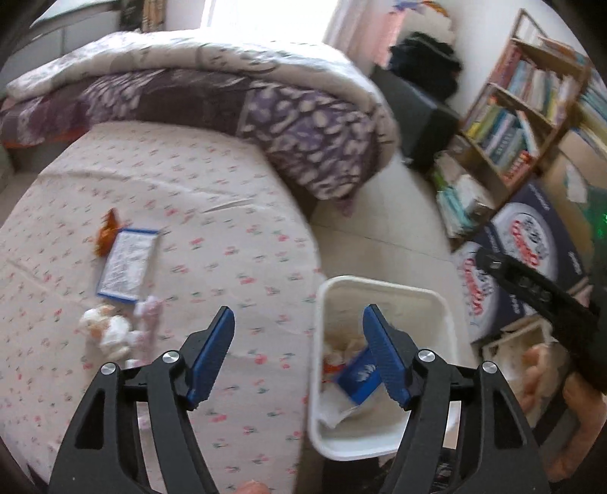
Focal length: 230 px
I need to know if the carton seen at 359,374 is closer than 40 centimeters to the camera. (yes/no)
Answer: Yes.
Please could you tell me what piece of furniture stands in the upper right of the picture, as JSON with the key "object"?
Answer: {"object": "bookshelf"}
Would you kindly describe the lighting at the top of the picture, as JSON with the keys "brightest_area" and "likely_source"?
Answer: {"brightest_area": "top centre", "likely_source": "window"}
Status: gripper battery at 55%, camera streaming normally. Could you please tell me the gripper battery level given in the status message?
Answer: The gripper battery is at 55%.
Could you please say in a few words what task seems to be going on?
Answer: Tidying small items into a tub
